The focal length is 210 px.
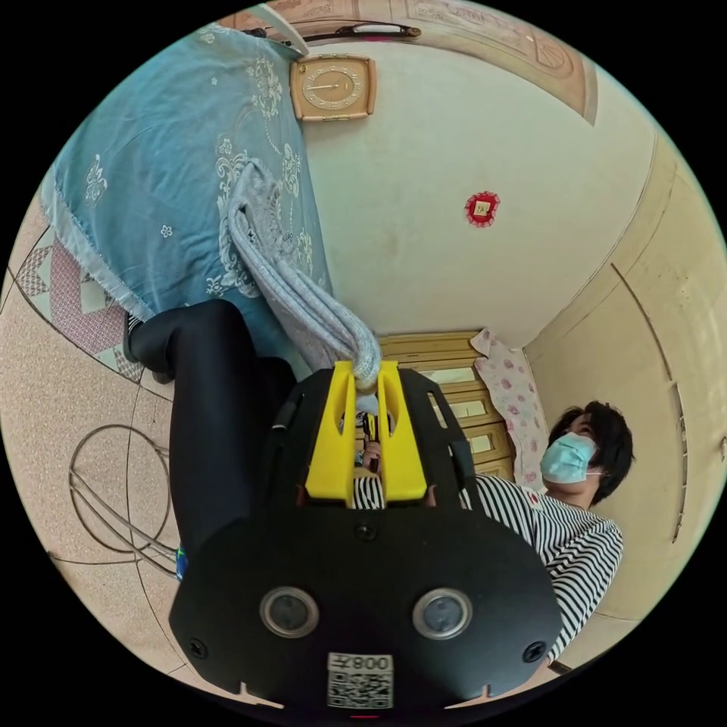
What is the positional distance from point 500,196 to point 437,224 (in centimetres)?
36.9

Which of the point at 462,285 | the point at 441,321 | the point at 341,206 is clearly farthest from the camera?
the point at 441,321

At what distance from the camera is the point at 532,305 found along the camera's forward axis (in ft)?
4.703

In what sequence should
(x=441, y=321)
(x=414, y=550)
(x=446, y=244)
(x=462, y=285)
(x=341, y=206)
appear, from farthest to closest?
(x=441, y=321), (x=462, y=285), (x=446, y=244), (x=341, y=206), (x=414, y=550)

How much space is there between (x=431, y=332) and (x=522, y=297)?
83.1cm

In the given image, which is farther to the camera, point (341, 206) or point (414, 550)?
point (341, 206)

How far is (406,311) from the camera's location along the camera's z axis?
4.999 feet

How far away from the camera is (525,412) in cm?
132.1

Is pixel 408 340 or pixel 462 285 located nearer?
pixel 462 285

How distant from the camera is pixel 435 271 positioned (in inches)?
46.53

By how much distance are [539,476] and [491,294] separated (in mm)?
1386

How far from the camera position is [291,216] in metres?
0.508

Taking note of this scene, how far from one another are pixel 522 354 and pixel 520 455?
1431 millimetres

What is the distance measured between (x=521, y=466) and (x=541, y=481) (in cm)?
24.8

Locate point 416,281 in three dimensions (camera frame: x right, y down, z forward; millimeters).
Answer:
(318, -544, 1258)

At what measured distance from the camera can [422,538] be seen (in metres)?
0.044

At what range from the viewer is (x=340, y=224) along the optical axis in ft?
2.899

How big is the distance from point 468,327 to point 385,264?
3.328 feet

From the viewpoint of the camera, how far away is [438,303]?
4.736ft

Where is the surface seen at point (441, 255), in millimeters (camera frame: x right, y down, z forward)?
(431, -640, 1074)

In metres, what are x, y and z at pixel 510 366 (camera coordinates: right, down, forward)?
(1.226, -0.004, 1.551)

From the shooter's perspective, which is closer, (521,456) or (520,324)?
(521,456)

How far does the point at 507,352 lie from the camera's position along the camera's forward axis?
162.2cm
